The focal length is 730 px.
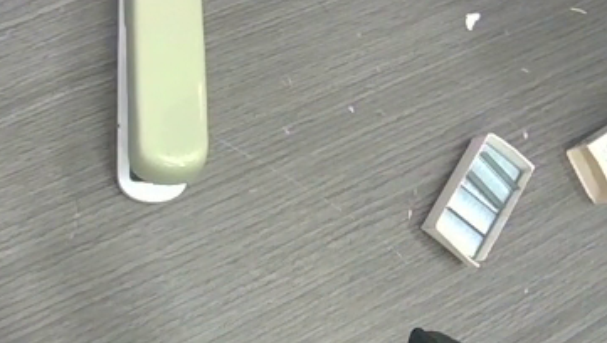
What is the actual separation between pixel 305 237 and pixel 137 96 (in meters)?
0.108

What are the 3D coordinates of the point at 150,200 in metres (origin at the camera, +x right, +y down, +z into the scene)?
(-0.065, 0.013, 0.304)

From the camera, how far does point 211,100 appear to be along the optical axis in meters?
0.325

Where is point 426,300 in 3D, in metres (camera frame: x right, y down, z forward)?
(0.057, 0.061, 0.349)

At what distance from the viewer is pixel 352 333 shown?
33.2 cm

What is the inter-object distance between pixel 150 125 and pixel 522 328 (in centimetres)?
21.5

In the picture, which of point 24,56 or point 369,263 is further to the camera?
point 369,263

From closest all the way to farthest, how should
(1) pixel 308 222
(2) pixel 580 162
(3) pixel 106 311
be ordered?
(3) pixel 106 311
(1) pixel 308 222
(2) pixel 580 162

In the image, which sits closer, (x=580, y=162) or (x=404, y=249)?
(x=404, y=249)

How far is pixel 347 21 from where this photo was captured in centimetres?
35.8

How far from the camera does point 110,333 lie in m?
0.291

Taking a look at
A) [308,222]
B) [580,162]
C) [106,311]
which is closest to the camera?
[106,311]

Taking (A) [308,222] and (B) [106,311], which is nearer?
(B) [106,311]

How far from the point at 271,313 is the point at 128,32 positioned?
0.134 m

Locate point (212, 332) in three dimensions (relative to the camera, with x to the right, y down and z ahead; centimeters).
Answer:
(-3.9, 6.9, 30.7)

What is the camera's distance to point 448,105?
371 millimetres

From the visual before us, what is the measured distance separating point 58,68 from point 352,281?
0.528 feet

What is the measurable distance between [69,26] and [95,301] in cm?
11.8

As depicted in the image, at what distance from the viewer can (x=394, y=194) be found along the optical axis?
13.84 inches

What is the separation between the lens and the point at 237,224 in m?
0.320

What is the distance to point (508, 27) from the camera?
391 mm

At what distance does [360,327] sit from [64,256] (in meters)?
0.137

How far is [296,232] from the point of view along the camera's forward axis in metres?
0.330
